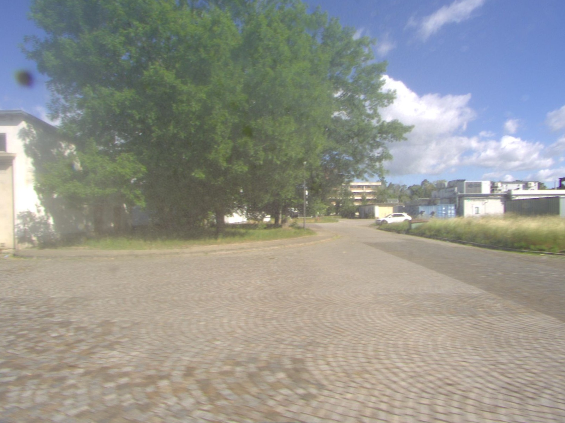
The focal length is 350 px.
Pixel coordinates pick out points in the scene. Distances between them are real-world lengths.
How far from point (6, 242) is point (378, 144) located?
2485cm

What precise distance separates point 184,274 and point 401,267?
614 cm

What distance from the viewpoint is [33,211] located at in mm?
15323

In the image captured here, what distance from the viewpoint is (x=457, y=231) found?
21.7 meters

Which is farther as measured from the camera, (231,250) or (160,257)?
(231,250)

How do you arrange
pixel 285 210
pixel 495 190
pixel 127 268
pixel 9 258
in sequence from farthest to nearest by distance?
pixel 495 190
pixel 285 210
pixel 9 258
pixel 127 268

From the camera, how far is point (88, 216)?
19417mm

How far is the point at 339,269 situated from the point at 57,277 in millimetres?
7397

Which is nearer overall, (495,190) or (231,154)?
(231,154)

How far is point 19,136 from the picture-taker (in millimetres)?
15018

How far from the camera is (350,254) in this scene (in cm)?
1346

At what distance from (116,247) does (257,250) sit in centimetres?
604

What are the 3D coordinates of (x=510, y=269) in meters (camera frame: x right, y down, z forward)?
(6.43, 1.57, 9.64)

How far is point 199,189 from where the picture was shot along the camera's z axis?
65.6 feet

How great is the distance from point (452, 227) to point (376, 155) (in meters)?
9.13

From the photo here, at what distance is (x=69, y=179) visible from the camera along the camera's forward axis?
561 inches

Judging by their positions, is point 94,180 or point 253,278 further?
point 94,180

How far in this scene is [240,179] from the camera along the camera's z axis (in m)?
16.1

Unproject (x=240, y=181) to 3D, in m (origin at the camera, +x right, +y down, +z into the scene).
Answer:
(-1.94, -1.32, 16.09)

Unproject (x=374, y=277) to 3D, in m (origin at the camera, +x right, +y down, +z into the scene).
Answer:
(2.29, 1.57, 8.53)

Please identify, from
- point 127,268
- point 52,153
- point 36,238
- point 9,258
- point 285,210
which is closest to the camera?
point 127,268

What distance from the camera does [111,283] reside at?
793 centimetres

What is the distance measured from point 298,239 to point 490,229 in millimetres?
10642
